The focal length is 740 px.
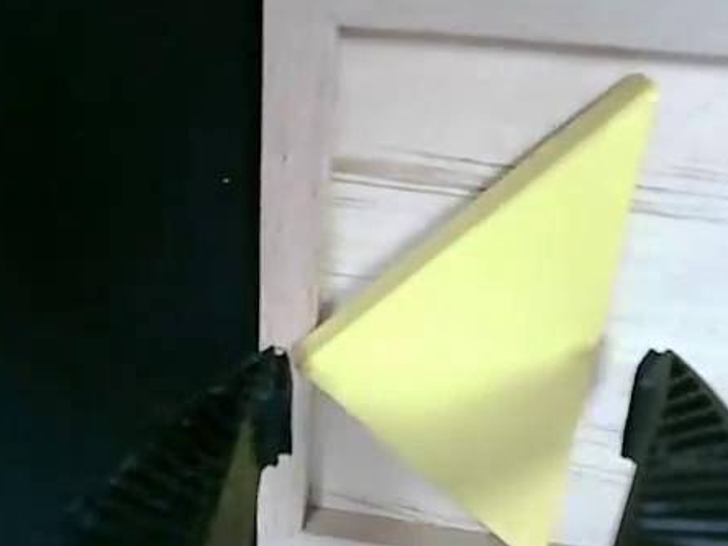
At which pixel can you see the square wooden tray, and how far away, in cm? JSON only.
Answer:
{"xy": [297, 163], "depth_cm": 12.2}

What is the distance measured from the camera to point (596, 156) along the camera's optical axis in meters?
0.12

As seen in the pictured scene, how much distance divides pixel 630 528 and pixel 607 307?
56 mm

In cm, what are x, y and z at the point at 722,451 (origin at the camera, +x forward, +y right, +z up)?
(9.7, 4.5, -2.3)

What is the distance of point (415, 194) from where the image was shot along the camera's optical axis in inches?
4.99

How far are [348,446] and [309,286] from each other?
4.2 cm

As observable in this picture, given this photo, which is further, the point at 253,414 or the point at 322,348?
the point at 322,348

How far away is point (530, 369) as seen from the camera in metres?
0.14

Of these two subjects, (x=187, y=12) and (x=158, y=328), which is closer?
(x=187, y=12)

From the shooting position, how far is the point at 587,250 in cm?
12.4

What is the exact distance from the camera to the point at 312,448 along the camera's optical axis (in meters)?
0.16

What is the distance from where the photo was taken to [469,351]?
0.14 m

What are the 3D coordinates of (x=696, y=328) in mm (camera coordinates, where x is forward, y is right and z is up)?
(138, 60, -10)

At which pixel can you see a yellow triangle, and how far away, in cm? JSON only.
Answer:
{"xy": [494, 358], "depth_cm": 13.6}

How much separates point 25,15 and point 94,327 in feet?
0.20

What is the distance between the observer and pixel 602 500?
0.531 ft

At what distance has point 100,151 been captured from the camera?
126 mm

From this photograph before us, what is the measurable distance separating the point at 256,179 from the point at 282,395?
1.46 inches
